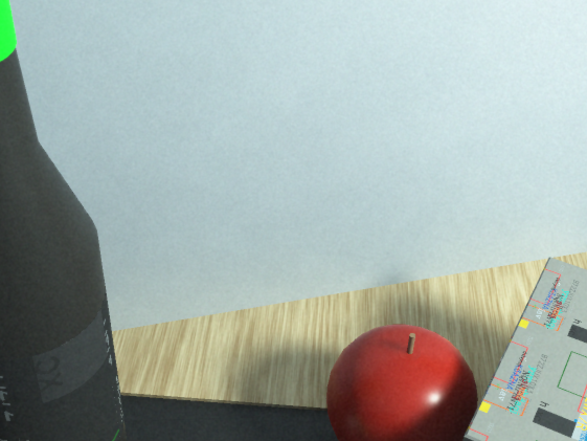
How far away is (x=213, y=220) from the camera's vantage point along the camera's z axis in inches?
16.81

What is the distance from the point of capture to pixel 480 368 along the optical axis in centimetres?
44.5

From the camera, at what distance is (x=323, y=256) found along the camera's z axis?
1.516 ft

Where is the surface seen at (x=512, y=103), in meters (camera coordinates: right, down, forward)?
(0.106, -0.057, 0.430)

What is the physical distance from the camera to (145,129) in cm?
38.5

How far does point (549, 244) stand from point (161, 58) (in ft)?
0.842

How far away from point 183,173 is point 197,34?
0.070 metres

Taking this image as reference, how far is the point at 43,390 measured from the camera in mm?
305

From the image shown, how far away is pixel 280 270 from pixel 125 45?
15.4 cm

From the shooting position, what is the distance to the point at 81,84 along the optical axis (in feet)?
1.190

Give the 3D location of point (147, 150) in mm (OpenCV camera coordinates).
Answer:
(-65, -31, 392)

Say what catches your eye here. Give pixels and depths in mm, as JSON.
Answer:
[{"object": "bottle", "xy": [7, 254], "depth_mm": 272}]

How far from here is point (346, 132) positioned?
1.361 feet

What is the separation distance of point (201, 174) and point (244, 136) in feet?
0.089

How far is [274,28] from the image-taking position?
0.370 metres
